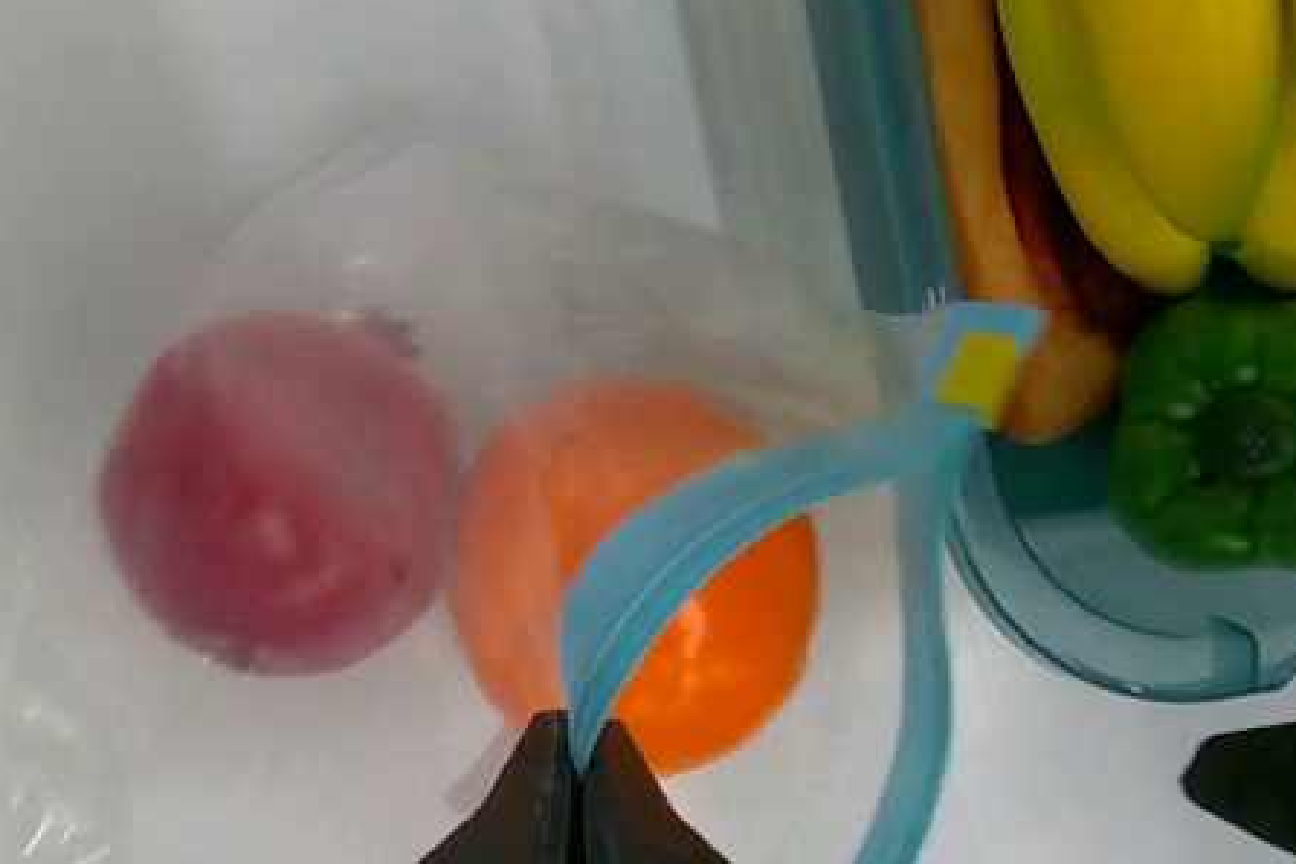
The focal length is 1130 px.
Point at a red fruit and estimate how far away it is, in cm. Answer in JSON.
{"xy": [279, 491], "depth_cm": 23.4}
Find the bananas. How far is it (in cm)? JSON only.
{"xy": [1236, 39], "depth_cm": 21.5}
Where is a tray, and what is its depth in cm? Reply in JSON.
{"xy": [1030, 610], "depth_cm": 26.3}
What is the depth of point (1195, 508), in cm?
29.1
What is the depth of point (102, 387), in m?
0.29
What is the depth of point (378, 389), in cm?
25.6
